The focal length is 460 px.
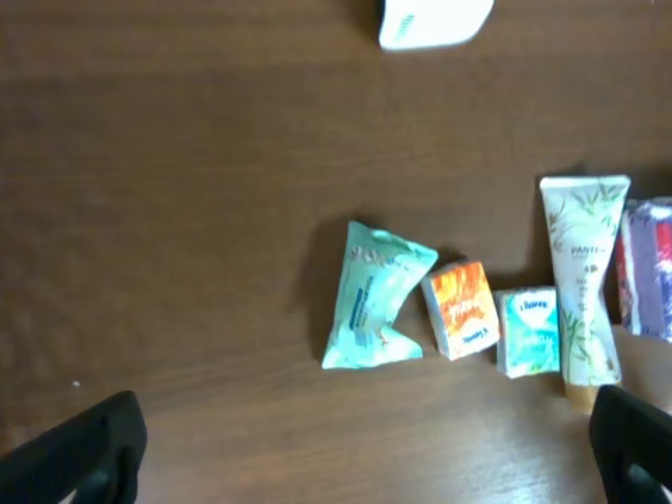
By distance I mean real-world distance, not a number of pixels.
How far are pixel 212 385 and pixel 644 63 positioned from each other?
50.6 cm

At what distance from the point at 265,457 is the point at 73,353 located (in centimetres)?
17.7

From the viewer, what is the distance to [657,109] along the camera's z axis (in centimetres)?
42.4

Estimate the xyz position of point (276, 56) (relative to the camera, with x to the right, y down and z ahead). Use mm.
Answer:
(-50, -165, 389)

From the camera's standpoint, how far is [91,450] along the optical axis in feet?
0.27

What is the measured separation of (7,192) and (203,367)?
203 mm

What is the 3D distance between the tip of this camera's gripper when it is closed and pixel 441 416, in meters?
0.35

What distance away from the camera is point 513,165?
411 millimetres

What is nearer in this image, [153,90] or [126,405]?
[126,405]

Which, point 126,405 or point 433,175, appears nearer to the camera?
point 126,405

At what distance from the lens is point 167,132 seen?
38.1 centimetres

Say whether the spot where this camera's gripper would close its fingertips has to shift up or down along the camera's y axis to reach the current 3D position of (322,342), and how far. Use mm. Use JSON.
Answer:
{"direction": "down", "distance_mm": 44}

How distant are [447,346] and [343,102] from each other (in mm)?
228

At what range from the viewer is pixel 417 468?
0.41 meters

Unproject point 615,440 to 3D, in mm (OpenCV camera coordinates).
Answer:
(53, 35, 81)

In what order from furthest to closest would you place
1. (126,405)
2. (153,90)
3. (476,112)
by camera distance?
(476,112) → (153,90) → (126,405)

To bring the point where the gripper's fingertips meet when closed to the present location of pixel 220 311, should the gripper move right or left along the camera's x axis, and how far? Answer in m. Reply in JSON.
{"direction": "left", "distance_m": 0.102}

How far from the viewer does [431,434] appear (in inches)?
16.09

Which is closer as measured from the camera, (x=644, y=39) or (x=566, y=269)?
(x=566, y=269)

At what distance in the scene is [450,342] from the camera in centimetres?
38.1

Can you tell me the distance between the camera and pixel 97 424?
8.4 cm

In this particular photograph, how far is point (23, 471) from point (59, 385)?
36.2cm

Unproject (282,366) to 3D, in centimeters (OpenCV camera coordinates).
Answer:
(-4.5, 9.8, 39.4)

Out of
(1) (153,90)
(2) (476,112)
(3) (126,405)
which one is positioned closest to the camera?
(3) (126,405)

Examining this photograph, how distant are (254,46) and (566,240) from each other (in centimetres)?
31.8

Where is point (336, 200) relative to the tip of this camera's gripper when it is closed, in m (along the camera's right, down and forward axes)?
(-0.005, -0.078, 0.301)

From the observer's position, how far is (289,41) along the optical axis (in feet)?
1.28
